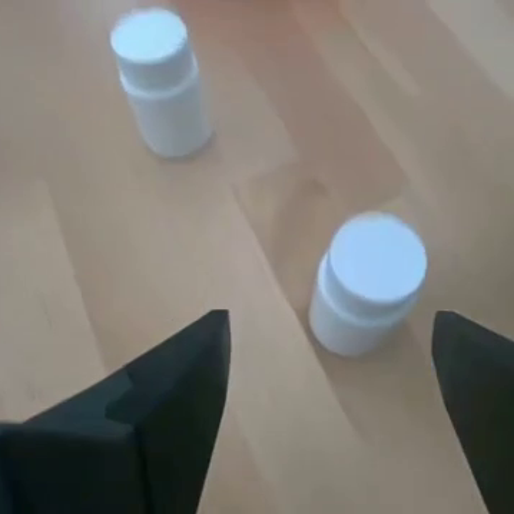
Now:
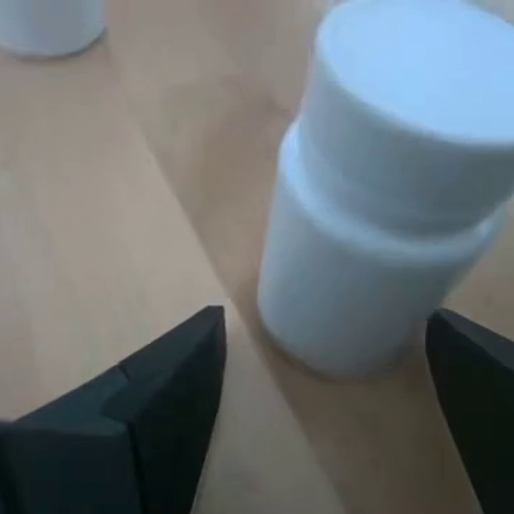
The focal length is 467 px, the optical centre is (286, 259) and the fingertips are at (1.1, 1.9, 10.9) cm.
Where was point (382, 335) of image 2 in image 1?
[365, 345]
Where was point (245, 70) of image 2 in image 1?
[302, 158]
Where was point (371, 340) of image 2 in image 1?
[361, 346]
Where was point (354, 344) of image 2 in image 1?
[353, 347]
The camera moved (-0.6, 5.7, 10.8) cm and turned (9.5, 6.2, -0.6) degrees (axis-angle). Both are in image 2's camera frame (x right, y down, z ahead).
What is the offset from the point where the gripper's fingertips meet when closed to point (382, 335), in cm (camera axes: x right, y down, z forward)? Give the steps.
Match in image 1: (365, 345)
Lens distortion: small
With the camera's turn undone = (365, 345) rotated by (-9.5, -6.2, 0.6) degrees = (315, 427)
Disparity in y = 427 - 335 = 92 px
Pixels from centre = 427 - 259 = 168 px
Depth = (focal length × move down - pixels from centre × move ahead) / disparity = (467 × 5.7 - 168 × 10.8) / 92 = (2661.9 - 1814.4) / 92 = 847.5 / 92 = 9.2 cm
Right of the camera = (x - centre x) × depth / focal length = (382 - 286) × 9.2 / 467 = 1.9 cm
Down from the camera = (y - centre y) × depth / focal length = (335 - 259) × 9.2 / 467 = 1.5 cm
Offset = (right, down, depth) - fingertips = (1.9, 1.5, 9.2) - (1.1, 1.9, 10.9) = (0.8, -0.4, -1.7) cm
Would closing now pinch that exact spot? yes
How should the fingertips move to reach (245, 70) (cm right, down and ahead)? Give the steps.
Match in image 1: (302, 158)
Lens distortion: small
With the camera's turn undone = (302, 158) rotated by (-9.5, -6.2, 0.6) degrees = (252, 237)
Disparity in y = 237 - 70 = 167 px
Pixels from centre = 237 - 259 = -22 px
Depth = (focal length × move down - pixels from centre × move ahead) / disparity = (467 × 5.7 - (-22) × 10.8) / 167 = (2661.9 - (-237.6)) / 167 = 2899.5 / 167 = 17.4 cm
Right of the camera = (x - centre x) × depth / focal length = (245 - 286) × 17.4 / 467 = -1.5 cm
Down from the camera = (y - centre y) × depth / focal length = (70 - 259) × 17.4 / 467 = -7.0 cm
Offset = (right, down, depth) - fingertips = (-1.5, -7.0, 17.4) - (1.1, 1.9, 10.9) = (-2.6, -8.9, 6.5) cm
Would closing now pinch that exact spot? no
